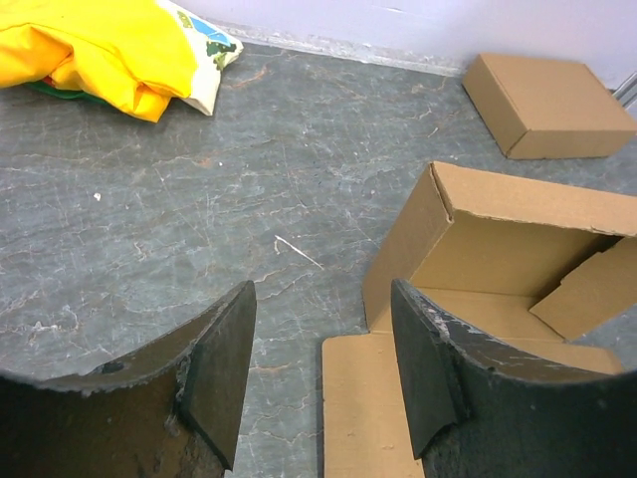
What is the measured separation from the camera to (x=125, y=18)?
450 mm

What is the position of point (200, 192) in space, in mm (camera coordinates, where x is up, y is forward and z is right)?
(54, 460, -147)

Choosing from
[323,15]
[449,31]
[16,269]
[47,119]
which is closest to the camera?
[16,269]

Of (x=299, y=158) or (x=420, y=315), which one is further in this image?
(x=299, y=158)

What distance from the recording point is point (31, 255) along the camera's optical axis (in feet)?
1.24

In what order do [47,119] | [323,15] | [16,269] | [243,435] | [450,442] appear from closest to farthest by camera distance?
[450,442], [243,435], [16,269], [47,119], [323,15]

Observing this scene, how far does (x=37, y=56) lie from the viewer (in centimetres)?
40.5

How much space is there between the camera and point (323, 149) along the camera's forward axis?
0.55 metres

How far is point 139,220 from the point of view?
423 millimetres

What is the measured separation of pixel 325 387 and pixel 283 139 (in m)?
0.33

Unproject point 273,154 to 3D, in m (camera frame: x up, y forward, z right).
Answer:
(0.111, 0.519, -0.069)

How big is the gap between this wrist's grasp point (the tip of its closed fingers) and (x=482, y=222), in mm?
269

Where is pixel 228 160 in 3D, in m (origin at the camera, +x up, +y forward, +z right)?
(0.099, 0.495, -0.123)

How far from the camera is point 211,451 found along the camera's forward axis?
3.58 inches

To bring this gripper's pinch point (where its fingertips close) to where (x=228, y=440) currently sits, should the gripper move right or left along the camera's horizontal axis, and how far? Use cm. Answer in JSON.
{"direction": "left", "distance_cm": 2.4}

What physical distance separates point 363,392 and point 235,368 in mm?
300

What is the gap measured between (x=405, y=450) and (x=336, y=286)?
0.579ft

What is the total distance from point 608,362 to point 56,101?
0.76m

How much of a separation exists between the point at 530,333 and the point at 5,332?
1.798 ft

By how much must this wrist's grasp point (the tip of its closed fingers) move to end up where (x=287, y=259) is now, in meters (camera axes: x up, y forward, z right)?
(-0.005, 0.294, -0.040)

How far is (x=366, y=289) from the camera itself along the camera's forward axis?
1.416 ft

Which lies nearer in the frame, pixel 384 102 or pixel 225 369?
pixel 225 369

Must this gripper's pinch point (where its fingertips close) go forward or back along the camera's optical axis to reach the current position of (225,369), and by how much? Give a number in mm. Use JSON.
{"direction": "back", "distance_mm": 45}

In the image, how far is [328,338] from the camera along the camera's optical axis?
0.40 m

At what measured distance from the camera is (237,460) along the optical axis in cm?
33.0

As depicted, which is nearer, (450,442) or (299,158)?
(450,442)

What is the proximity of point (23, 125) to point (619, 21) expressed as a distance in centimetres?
95.2
